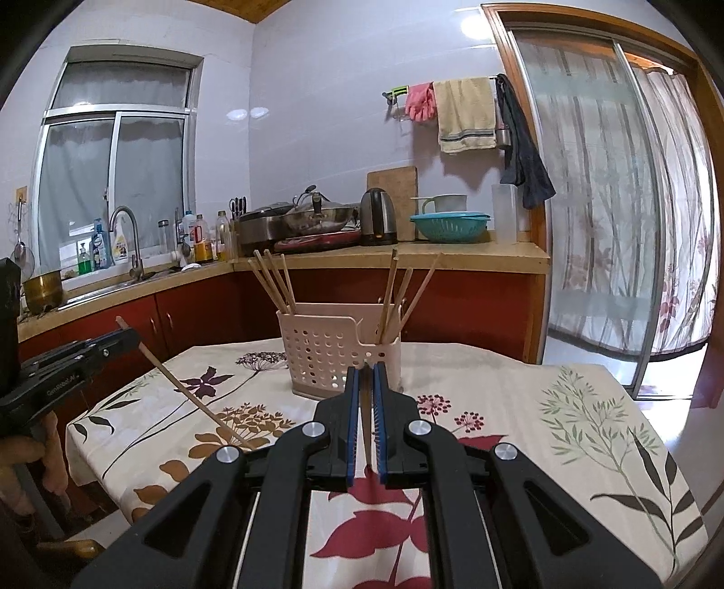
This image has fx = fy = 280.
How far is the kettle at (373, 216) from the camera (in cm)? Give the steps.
Physical size: about 13.9 cm
Opposite edges: (359, 216), (395, 216)
Apparent size = 395 - 359 = 36 px
Depth = focal length * physical size / apparent size = 280 * 13.9 / 36 = 108.1 cm
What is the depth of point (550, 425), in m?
0.296
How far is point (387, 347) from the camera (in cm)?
37.4
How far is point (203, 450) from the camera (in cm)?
30.2
